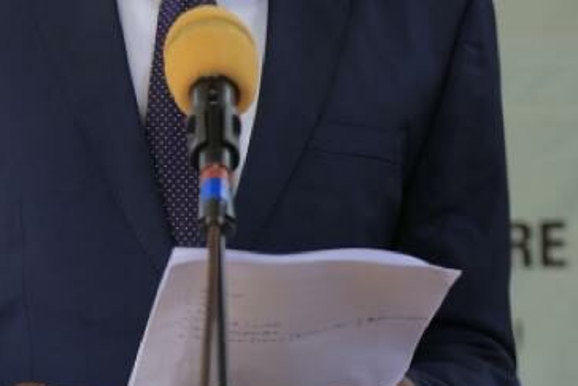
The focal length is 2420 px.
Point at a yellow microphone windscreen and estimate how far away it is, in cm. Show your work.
Location: (210, 54)
Edges: (169, 32), (258, 80)
Size in pixels = sqrt((258 - 169)**2 + (80 - 32)**2) = 101 px
Actual size ~ 6.3 cm
Depth = focal length * actual size / size in pixels = 2420 * 6.3 / 101 = 151.0 cm
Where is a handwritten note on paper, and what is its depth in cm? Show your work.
Location: (281, 334)
Edges: (132, 378), (459, 274)
Size in pixels = sqrt((459 - 132)**2 + (378 - 274)**2) = 343 px
Actual size ~ 22.5 cm
Depth = focal length * actual size / size in pixels = 2420 * 22.5 / 343 = 158.7 cm
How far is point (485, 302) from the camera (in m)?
2.13
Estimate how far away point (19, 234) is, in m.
2.00
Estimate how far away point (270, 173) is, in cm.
202.9
